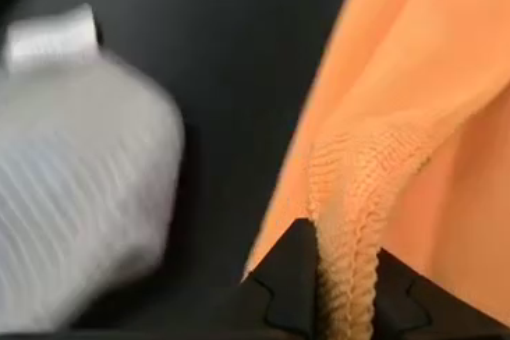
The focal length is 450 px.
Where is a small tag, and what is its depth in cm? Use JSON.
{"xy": [55, 39], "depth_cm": 25.8}
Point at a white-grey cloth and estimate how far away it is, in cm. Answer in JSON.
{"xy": [17, 213], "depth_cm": 20.2}
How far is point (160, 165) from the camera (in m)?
0.185
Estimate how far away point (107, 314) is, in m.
0.183
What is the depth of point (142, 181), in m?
0.178
